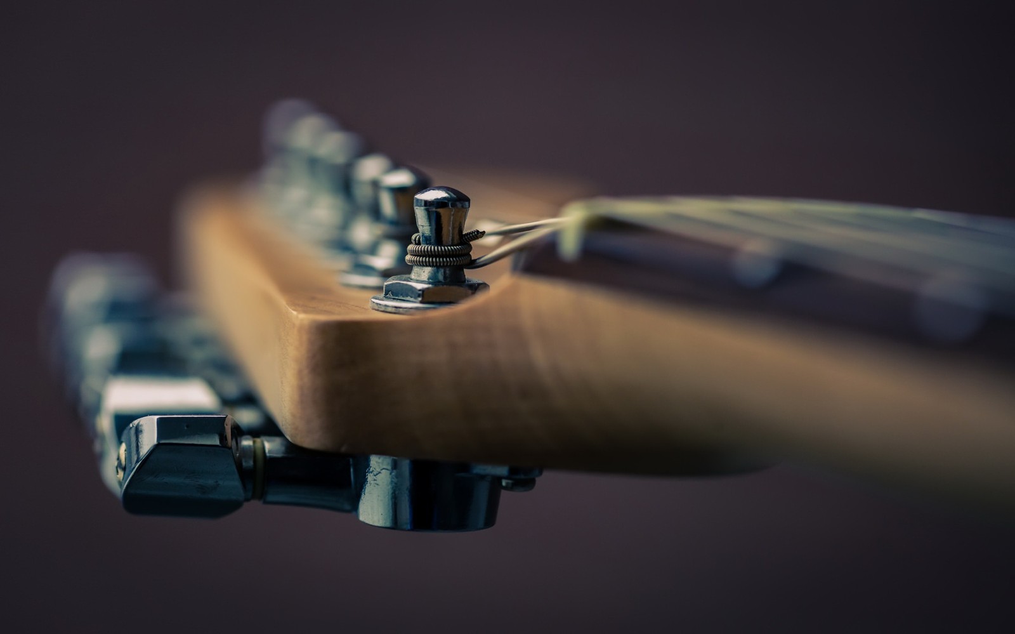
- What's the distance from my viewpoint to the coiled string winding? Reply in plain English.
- Around 158 mm.
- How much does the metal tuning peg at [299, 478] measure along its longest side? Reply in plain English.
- It measures roughly 40 mm.
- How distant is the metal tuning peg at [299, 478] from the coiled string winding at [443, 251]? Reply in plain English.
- It comes to 27 mm.
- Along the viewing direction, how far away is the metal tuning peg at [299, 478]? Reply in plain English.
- 164 mm from the camera.
